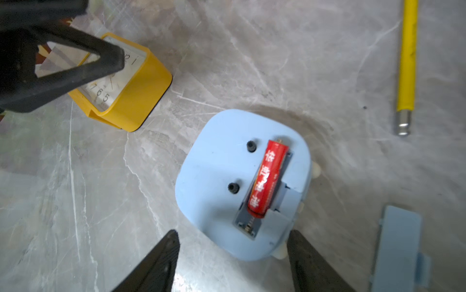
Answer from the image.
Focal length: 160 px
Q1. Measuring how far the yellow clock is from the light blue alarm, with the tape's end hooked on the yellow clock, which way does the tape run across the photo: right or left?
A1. right

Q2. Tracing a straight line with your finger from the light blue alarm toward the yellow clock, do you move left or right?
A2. left

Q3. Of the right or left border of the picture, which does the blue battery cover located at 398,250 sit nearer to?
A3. right

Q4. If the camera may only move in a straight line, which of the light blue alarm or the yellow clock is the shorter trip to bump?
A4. the light blue alarm

